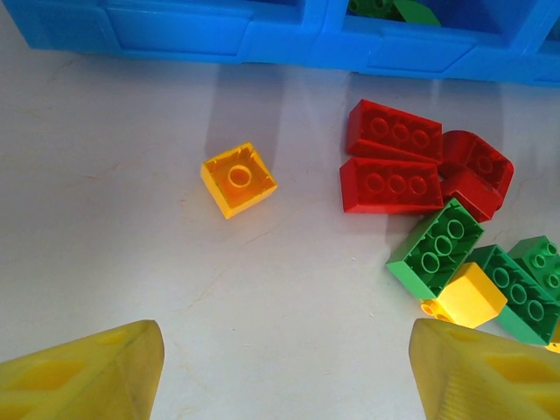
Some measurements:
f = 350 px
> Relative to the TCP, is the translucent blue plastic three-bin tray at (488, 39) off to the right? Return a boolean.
True
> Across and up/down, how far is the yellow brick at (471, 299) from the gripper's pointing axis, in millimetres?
The gripper should go 112mm right and 65mm down.
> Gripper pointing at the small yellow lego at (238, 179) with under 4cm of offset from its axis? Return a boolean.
True
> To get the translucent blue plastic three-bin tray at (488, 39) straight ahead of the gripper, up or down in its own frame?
The gripper should go up.
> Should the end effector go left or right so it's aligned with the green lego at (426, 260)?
Should be right.
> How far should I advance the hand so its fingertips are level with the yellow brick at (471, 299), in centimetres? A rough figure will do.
Still 9cm.
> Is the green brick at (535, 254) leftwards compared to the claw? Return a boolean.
False
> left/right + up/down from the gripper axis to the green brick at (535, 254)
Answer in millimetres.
Go 175mm right and 59mm down.
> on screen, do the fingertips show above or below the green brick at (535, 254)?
The fingertips appear below the green brick at (535, 254) in the photo.
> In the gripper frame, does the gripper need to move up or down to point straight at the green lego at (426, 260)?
Move the gripper down.
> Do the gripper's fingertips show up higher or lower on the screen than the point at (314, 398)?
The gripper's fingertips are higher in the image.
